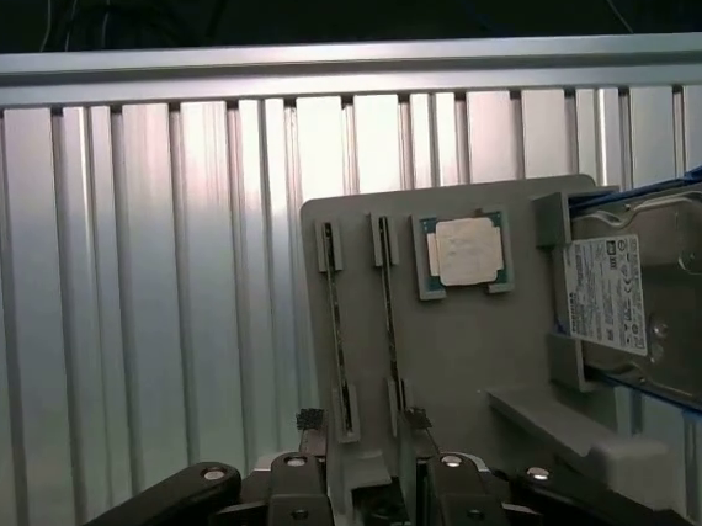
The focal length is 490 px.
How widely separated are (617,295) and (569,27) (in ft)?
3.959

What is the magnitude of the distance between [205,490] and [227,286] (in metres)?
0.246

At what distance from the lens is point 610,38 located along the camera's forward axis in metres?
0.351

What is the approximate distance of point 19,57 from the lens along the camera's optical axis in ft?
1.053

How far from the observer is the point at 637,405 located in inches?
13.68

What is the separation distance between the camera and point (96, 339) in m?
0.320

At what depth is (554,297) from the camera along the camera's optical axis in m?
0.335

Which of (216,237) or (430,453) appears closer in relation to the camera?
(430,453)

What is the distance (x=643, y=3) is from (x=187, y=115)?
1.361m

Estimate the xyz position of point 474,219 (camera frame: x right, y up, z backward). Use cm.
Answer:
(8.0, 2.8, -31.9)

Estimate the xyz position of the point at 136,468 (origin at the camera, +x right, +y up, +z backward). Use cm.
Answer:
(-14.6, -14.0, -32.0)

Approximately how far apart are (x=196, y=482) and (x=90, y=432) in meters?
0.278

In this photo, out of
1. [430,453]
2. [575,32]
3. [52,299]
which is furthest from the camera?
[575,32]

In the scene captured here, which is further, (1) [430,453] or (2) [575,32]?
(2) [575,32]

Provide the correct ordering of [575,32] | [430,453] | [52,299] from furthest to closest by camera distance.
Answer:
1. [575,32]
2. [52,299]
3. [430,453]

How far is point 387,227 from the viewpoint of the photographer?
307 mm

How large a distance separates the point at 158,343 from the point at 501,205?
0.813 ft

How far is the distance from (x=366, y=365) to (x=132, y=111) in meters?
0.235

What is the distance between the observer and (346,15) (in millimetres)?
1169

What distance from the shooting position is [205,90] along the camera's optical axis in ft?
1.085

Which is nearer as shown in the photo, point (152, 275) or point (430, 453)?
point (430, 453)

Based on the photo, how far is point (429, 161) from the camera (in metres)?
0.340

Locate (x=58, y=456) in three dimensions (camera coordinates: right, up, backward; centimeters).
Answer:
(-19.8, -13.1, -31.6)
